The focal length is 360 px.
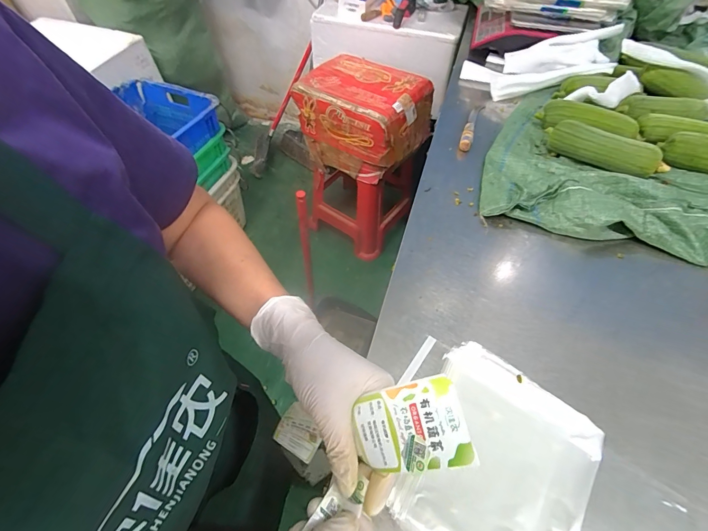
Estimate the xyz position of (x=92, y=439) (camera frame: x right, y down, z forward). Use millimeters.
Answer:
(-138, 92, 190)

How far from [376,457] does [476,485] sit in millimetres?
229

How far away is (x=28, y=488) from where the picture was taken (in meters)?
0.168

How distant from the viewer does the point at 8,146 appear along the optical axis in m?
0.174

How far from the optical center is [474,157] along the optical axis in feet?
2.461

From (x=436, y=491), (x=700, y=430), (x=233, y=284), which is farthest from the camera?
(x=700, y=430)

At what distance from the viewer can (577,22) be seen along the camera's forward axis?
35.72 inches

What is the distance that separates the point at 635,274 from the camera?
0.580 m

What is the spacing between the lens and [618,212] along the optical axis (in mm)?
587

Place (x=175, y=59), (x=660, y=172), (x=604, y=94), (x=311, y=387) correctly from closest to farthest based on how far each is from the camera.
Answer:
(x=311, y=387)
(x=660, y=172)
(x=604, y=94)
(x=175, y=59)

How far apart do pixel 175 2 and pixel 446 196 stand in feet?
4.920

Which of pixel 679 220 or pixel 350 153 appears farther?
pixel 350 153

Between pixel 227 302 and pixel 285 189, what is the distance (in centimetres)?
157.3

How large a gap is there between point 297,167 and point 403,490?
5.823ft

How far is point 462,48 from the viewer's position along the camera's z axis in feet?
3.743

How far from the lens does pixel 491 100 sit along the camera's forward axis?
34.96 inches

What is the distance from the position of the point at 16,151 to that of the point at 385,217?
137.4 cm

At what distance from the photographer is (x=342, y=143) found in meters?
1.244

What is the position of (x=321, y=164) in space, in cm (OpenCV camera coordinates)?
(-12.5, -39.0, 138.0)

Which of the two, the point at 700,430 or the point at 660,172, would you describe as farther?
the point at 660,172

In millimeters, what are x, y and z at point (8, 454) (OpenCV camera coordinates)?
(-149, 82, 155)

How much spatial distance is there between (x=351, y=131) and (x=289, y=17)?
2.980 ft
